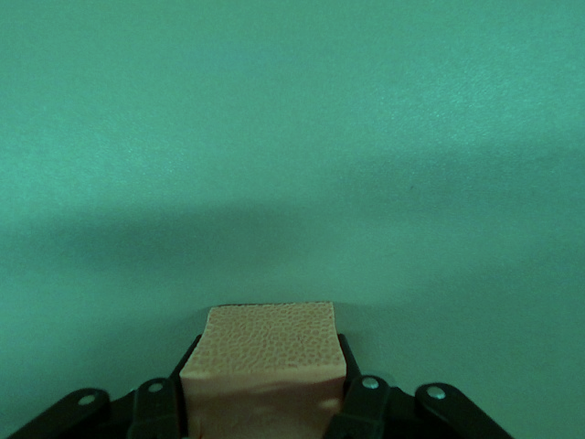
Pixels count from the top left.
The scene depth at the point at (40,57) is 15 cm.
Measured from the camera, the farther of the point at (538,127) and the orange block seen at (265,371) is the point at (538,127).
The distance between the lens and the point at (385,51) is 14 cm.
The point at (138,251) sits 16 cm from the camera.
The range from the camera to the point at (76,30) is 14 cm.
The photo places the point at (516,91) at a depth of 14 cm.
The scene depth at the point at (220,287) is 16 cm.
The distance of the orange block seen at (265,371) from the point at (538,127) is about 14 cm.
